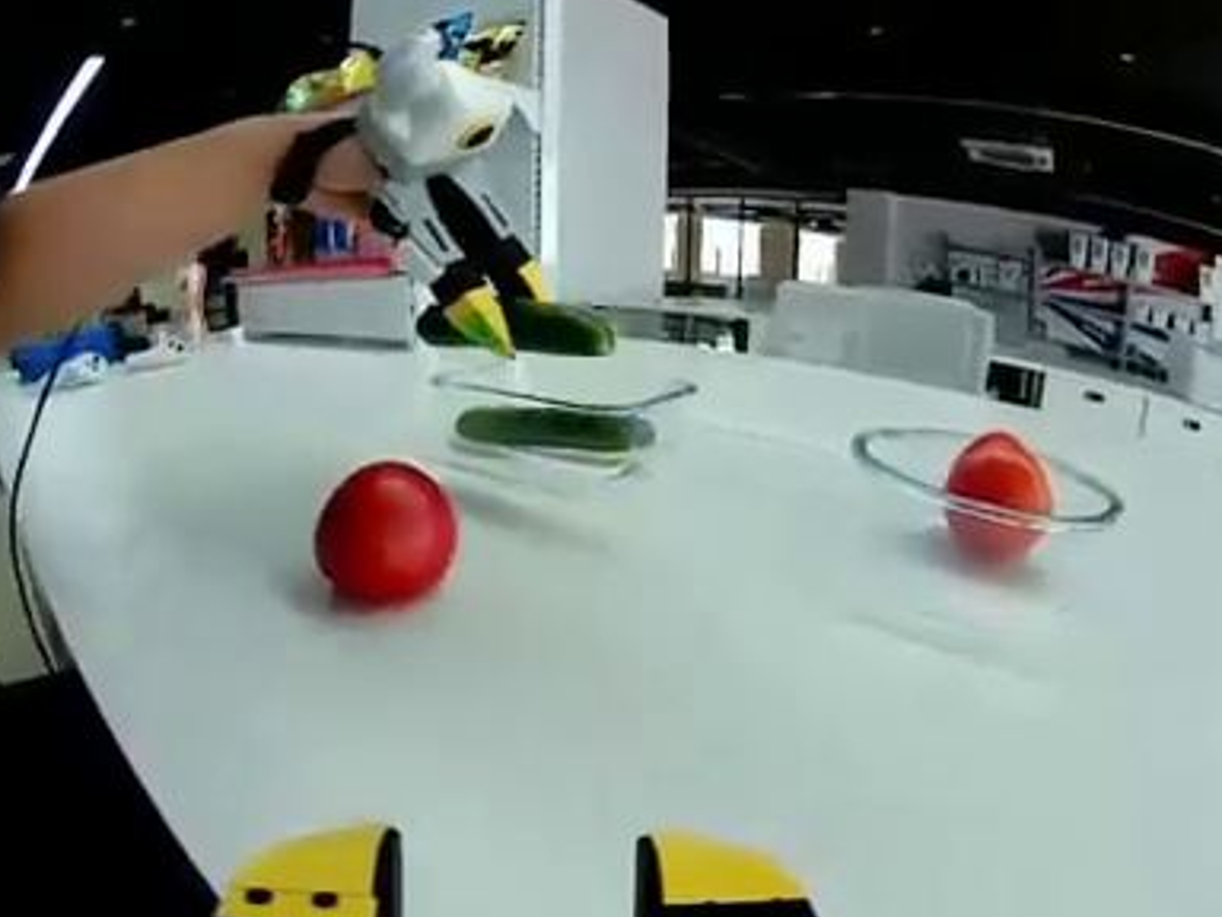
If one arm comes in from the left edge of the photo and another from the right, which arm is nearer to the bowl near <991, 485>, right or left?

Right

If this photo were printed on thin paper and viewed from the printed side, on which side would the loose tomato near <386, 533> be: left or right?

Left

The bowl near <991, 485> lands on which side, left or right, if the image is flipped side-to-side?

Left

